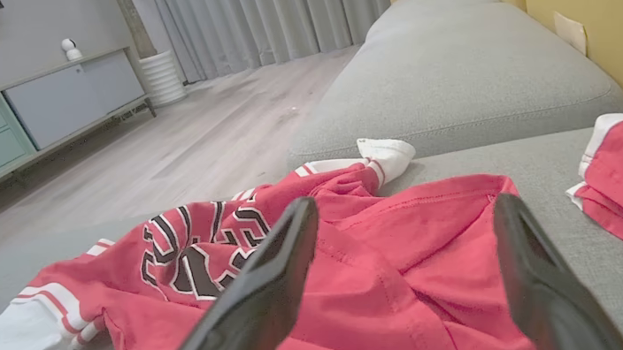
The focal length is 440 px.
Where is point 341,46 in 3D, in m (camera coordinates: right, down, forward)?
(0.263, -1.132, 3.855)

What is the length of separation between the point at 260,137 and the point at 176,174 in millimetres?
390

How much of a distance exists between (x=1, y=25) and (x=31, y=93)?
633mm

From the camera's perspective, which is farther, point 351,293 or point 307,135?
point 307,135

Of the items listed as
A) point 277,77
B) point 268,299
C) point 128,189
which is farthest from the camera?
point 277,77

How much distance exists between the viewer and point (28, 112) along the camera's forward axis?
241.6 cm

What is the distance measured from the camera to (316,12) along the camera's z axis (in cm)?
379.2

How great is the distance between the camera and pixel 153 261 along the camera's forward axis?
353 mm

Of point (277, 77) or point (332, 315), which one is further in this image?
point (277, 77)

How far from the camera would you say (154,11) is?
4117 mm

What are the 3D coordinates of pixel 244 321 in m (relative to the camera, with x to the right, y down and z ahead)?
(-0.011, 0.025, 0.078)

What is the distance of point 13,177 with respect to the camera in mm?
2648

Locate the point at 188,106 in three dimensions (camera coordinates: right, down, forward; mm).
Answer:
(-848, -484, 3299)

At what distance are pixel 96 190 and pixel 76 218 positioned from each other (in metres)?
0.295

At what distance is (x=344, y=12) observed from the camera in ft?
12.263

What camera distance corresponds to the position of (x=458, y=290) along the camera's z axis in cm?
23.6

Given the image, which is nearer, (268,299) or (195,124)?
(268,299)

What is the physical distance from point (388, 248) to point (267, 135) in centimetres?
184.3

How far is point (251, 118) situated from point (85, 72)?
3.487 ft

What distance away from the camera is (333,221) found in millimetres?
314

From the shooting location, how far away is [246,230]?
37.7 cm

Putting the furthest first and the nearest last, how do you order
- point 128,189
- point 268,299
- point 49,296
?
point 128,189
point 49,296
point 268,299

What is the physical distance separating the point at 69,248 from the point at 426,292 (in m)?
0.445
